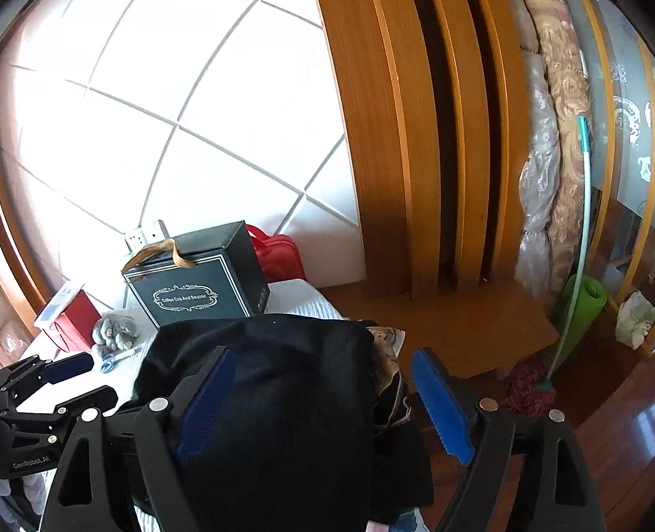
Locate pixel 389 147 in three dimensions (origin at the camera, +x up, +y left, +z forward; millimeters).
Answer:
(270, -142, 553)

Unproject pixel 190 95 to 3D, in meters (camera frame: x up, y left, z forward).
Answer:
(0.453, 0.354, 0.527)

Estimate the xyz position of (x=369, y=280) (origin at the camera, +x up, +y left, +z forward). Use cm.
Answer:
(-4.1, -11.6, 73.8)

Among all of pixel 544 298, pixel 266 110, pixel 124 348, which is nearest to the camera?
pixel 124 348

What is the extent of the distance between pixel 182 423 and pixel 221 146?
0.706 meters

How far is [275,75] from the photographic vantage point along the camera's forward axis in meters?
0.533

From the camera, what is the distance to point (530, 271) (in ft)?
2.210

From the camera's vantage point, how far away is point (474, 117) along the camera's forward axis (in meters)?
0.466

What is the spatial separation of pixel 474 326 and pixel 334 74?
68.4 cm

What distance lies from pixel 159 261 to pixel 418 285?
62.9cm

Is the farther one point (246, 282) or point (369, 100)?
point (369, 100)

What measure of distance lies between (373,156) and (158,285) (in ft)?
1.696

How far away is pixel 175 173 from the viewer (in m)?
0.633

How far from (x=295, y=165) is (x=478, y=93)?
49.7 centimetres

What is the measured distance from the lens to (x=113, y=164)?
576 millimetres

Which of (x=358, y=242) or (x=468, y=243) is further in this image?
(x=358, y=242)

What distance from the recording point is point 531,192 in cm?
57.1

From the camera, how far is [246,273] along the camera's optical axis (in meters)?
0.432

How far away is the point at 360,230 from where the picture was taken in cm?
66.6

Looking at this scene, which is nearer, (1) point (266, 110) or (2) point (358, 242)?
(1) point (266, 110)

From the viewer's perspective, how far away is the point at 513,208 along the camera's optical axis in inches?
23.44

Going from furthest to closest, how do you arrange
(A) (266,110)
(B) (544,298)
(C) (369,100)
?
(B) (544,298) > (A) (266,110) > (C) (369,100)

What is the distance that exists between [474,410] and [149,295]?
1.709 feet
